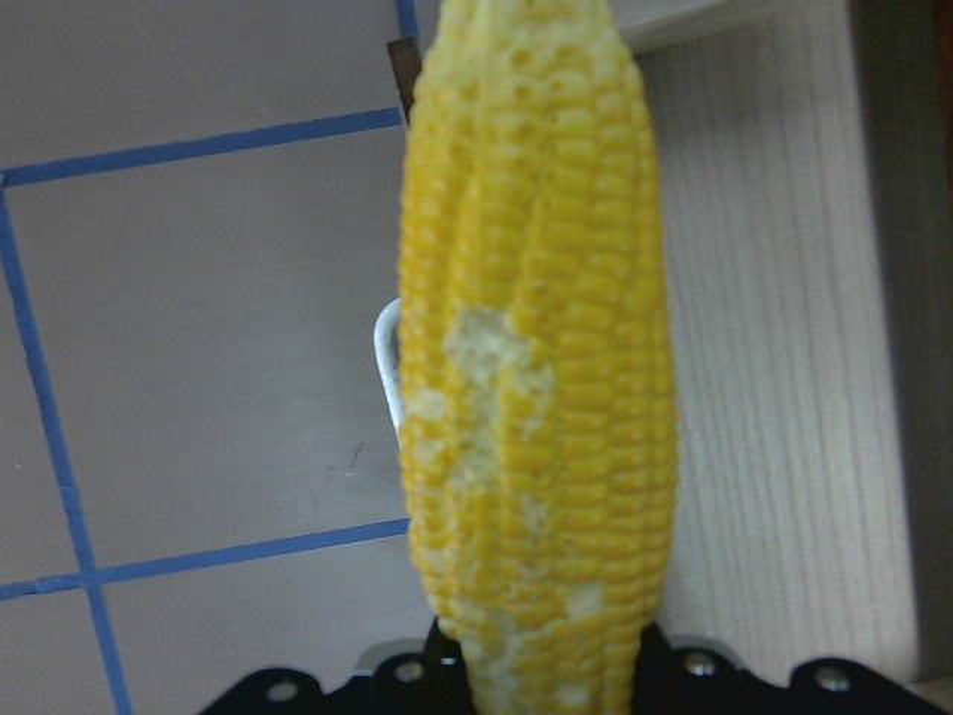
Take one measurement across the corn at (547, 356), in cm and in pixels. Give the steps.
Physical size ≈ 4.4 cm
Edge pixels: (401, 359), (669, 355)
Size in pixels = √((669 − 401)² + (359 − 355)²) = 268 px
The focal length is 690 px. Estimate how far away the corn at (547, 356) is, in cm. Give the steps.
Distance from the camera = focal length × physical size / size in pixels = 690 × 4.4 / 268 = 11.3 cm
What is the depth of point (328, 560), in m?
0.43
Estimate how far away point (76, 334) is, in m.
0.40
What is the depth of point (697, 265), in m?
0.29
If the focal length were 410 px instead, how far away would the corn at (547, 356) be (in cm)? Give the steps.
Distance from the camera = focal length × physical size / size in pixels = 410 × 4.4 / 268 = 6.7 cm
